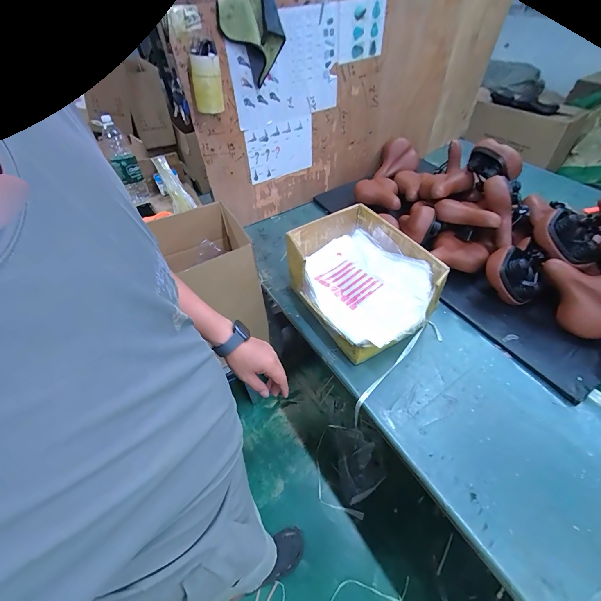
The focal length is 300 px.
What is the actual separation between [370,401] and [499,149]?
86.3 centimetres

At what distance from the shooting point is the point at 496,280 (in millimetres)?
938

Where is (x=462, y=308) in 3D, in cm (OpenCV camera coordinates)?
(51.5, 2.8, 96.0)

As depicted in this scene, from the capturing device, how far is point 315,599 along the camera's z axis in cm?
103.0

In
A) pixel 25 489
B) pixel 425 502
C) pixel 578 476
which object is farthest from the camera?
pixel 425 502

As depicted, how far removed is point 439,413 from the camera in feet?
2.50

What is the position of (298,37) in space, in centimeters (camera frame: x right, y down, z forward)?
(-0.6, -88.1, 105.1)

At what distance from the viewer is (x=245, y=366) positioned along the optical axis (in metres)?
0.56

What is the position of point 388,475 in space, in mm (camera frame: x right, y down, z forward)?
(375, 748, 1265)

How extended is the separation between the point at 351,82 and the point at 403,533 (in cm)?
175.0

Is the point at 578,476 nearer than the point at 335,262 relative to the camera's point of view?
Yes

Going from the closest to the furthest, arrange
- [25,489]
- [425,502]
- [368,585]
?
[25,489] < [368,585] < [425,502]

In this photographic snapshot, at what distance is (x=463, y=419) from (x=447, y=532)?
694 mm

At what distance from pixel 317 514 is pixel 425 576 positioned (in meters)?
0.42

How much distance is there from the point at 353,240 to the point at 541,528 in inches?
33.97

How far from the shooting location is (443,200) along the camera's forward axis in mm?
1008

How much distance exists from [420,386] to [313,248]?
0.55 m

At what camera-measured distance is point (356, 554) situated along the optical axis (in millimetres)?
1104

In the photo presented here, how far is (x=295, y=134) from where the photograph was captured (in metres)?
1.20

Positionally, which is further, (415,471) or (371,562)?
(371,562)

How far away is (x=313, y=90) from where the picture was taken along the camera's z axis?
3.698ft

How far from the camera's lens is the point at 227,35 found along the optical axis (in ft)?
2.99

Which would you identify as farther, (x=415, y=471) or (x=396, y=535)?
(x=396, y=535)
